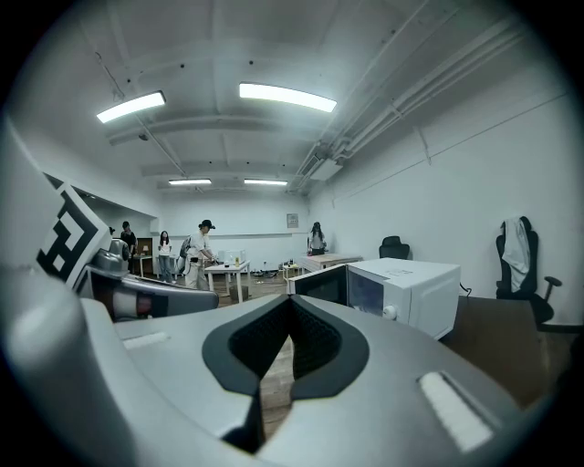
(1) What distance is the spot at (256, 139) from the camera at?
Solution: 2.708 m
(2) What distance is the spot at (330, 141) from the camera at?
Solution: 2.625 m
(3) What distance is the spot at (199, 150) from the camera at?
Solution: 2.748 m
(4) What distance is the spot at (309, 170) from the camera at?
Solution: 3.230 m
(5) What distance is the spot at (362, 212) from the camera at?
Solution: 2.699 m
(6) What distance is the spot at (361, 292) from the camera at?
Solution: 0.627 m
